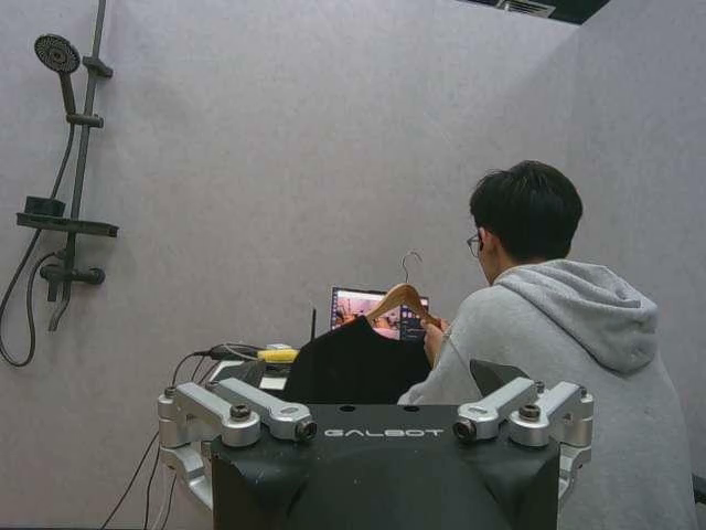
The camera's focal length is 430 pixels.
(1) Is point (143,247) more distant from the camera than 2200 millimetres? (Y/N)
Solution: N
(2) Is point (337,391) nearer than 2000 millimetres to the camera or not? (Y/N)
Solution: Y
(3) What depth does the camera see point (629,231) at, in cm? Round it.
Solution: 140 centimetres
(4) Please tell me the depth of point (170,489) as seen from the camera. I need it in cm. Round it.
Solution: 153 centimetres
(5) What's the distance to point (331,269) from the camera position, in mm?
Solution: 1633 millimetres
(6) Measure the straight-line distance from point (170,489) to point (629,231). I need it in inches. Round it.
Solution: 71 inches
